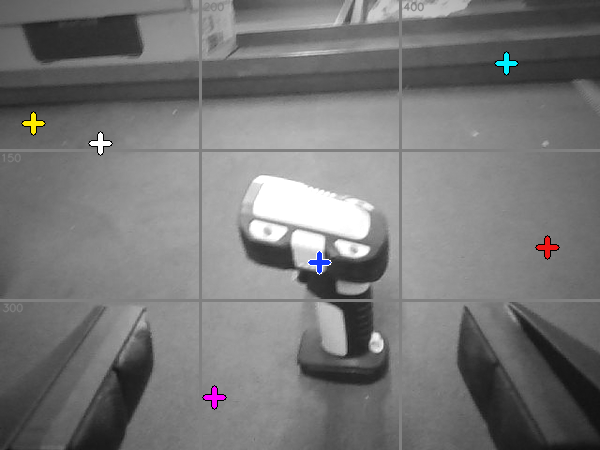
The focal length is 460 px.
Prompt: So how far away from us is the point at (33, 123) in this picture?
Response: 0.923 metres

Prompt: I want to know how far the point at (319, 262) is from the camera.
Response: 0.304 metres

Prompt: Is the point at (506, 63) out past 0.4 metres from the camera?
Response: yes

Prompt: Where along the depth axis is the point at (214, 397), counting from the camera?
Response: 0.405 metres

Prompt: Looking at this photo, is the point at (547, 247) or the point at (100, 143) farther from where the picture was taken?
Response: the point at (100, 143)

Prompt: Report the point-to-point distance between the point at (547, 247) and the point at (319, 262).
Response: 0.316 metres

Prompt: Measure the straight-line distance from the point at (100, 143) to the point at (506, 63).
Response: 0.711 metres

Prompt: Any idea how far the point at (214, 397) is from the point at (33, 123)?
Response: 0.763 metres

